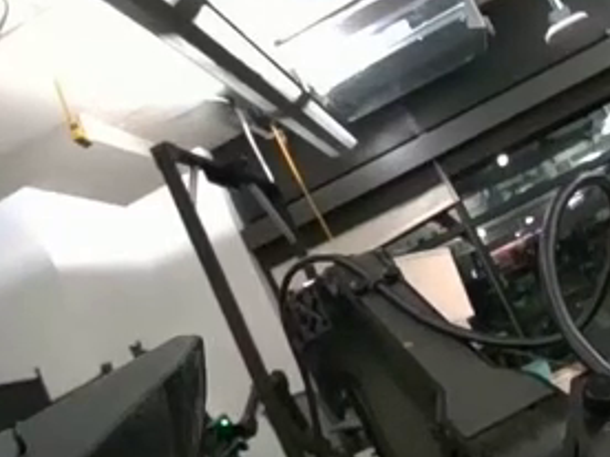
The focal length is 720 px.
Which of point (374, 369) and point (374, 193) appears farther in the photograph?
point (374, 193)

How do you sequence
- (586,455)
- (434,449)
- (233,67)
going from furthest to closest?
(233,67), (434,449), (586,455)

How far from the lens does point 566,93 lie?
423.0cm

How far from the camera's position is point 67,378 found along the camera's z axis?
389.9cm

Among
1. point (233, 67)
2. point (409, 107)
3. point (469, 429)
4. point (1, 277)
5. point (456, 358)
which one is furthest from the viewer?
point (409, 107)

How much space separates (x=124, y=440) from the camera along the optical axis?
3.09 inches

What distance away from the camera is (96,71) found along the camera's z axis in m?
3.401

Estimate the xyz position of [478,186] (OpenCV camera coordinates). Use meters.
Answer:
(1.103, -0.266, 4.472)

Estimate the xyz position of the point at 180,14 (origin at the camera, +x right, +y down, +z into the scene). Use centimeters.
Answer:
(-37.9, -66.1, 227.1)

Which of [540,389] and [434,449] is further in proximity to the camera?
[434,449]

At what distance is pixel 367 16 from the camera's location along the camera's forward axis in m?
3.531

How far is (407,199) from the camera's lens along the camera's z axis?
456.9 cm

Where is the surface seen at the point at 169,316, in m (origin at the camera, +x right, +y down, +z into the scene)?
(-0.734, 0.485, 4.001)

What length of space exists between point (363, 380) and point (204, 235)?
1.351 m

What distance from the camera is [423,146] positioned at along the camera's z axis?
444.6 centimetres

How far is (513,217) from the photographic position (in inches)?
172.84

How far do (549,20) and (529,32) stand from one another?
0.430ft

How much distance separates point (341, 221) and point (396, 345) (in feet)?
13.948

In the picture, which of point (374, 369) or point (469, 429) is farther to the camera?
point (374, 369)

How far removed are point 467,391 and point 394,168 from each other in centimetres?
417.9

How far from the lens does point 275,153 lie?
480.2 cm

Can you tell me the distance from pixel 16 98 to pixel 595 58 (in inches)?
124.08

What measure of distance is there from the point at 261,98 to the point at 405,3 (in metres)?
0.977
